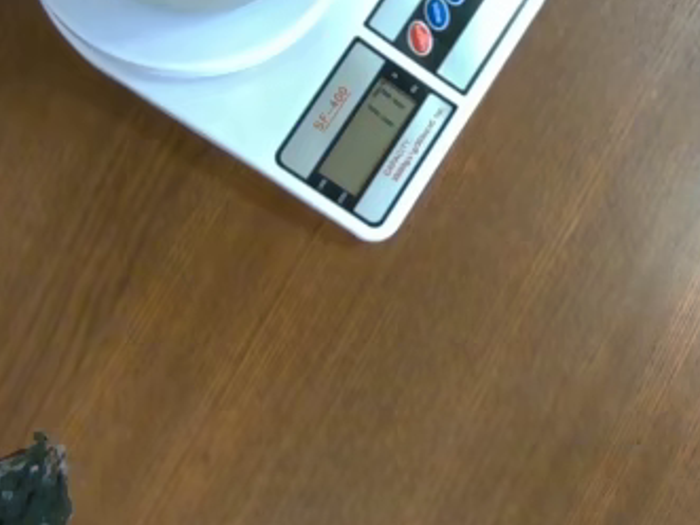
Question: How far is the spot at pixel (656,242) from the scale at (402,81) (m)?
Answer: 0.143

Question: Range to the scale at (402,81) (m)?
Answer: 0.308

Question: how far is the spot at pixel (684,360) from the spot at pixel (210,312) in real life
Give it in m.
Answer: 0.223

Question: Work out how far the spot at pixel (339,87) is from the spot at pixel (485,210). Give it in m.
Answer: 0.088

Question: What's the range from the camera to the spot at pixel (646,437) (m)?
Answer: 0.312

